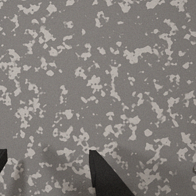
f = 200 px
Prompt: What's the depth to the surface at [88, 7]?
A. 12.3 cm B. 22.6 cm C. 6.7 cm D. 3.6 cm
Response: B. 22.6 cm

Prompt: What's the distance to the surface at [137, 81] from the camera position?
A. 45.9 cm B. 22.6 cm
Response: B. 22.6 cm

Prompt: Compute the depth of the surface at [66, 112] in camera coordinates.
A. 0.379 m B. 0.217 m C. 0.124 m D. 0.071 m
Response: B. 0.217 m

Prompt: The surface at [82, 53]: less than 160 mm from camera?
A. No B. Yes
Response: A. No

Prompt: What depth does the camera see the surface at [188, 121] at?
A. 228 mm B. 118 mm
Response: A. 228 mm

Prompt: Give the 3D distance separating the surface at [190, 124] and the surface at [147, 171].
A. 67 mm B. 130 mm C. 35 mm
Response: A. 67 mm

